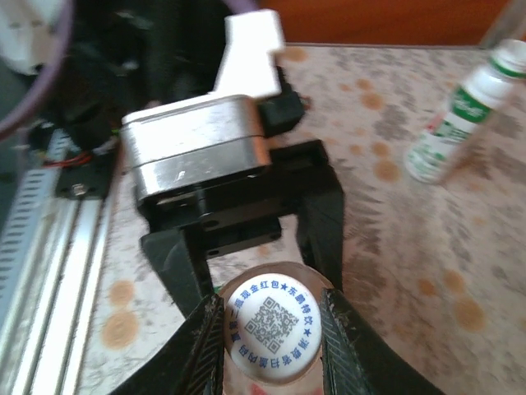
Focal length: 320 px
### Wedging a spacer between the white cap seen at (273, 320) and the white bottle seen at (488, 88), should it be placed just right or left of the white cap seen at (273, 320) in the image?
Right.

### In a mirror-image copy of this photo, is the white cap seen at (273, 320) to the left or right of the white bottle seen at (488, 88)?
Right.

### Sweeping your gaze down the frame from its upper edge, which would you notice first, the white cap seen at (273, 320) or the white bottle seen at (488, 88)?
The white bottle.

